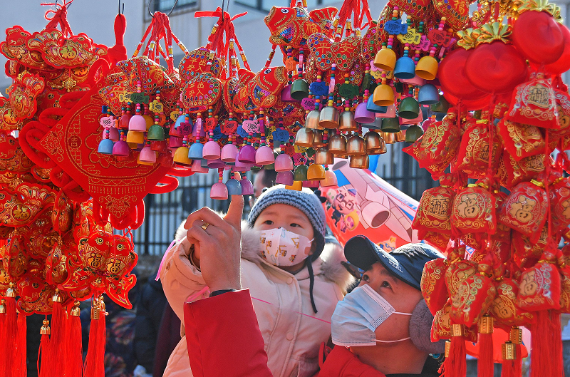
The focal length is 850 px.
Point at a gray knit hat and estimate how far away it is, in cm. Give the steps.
Pixel: (297, 202)
Edge pixels: (260, 195), (325, 219)
Size in the image = √((325 − 260)² + (219 − 195)²) = 69 px
Actual size ≈ 16.6 cm
Depth = focal length × actual size ÷ size in the image = 850 × 16.6 ÷ 69 = 204.5 cm
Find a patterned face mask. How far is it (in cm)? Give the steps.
Pixel: (283, 246)
Edge pixels: (259, 242), (309, 251)
Size in the image = √((309 − 259)² + (251 − 242)²) = 51 px
Actual size ≈ 11.8 cm
Depth = focal length × actual size ÷ size in the image = 850 × 11.8 ÷ 51 = 196.7 cm
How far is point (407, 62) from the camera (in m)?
1.332
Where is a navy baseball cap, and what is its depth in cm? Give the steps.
Pixel: (392, 260)
Edge pixels: (344, 250), (443, 257)
Size in the image = √((443 − 344)² + (257 − 250)²) = 99 px
Actual size ≈ 22.0 cm
Depth = focal length × actual size ÷ size in the image = 850 × 22.0 ÷ 99 = 188.9 cm
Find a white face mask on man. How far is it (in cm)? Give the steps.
Pixel: (361, 318)
Edge pixels: (332, 338), (387, 301)
Size in the image = √((387 − 332)² + (338 − 301)²) = 66 px
Actual size ≈ 14.2 cm
Depth = focal length × actual size ÷ size in the image = 850 × 14.2 ÷ 66 = 182.9 cm
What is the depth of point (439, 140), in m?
1.321
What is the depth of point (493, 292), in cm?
126.4
